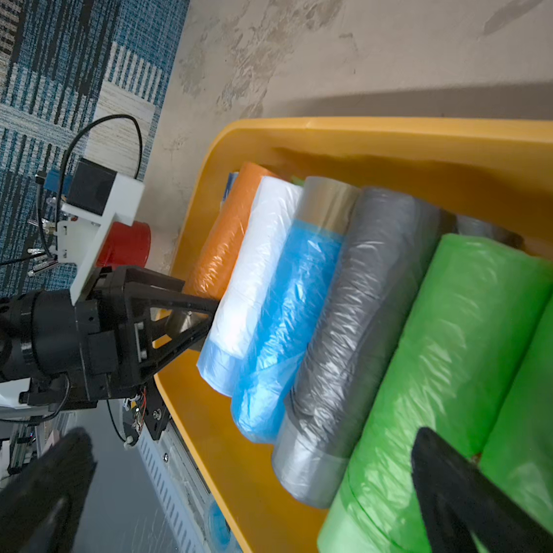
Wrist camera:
Which side of the fingers is the green rolls at x=498, y=373 on, and how far over? Use a full sentence.
Relative to the jaws, the side-to-side position of the green rolls at x=498, y=373 is 90 mm right.
Would the hand remain short of the green rolls at x=498, y=373 following a 50 mm forward move along its axis? Answer yes or no.
no
